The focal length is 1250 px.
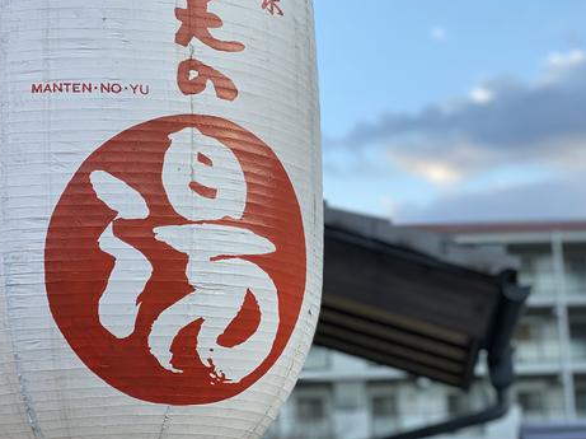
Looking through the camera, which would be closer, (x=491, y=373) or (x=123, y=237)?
(x=123, y=237)

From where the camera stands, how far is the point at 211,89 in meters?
2.93

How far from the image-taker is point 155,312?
2.79 meters

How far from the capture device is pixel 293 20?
324 cm

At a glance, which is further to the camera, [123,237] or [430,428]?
[430,428]

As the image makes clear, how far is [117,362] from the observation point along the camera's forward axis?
2777 mm

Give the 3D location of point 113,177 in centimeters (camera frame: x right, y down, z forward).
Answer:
(-40, -9, 280)

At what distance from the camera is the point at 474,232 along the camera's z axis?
43.3 meters

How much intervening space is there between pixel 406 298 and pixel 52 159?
5.36 metres

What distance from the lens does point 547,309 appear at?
44675 millimetres

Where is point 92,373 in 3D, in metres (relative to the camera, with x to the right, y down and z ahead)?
(-0.44, 0.34, 2.78)

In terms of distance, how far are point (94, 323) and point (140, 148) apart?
40 cm

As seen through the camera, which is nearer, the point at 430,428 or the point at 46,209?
the point at 46,209

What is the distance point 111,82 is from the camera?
2.85 meters

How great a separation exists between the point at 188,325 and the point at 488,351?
232 inches

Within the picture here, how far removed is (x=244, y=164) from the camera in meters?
2.96

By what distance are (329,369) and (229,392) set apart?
41.9m

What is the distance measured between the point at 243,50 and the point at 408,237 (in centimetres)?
494

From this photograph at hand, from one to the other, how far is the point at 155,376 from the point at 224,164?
1.67ft

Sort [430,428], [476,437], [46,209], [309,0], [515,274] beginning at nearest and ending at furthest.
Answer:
[46,209] < [309,0] < [515,274] < [430,428] < [476,437]

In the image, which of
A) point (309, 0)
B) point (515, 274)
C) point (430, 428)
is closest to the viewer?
point (309, 0)

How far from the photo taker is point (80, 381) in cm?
278

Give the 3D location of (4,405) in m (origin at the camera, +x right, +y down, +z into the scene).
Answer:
(-0.64, 0.41, 2.81)
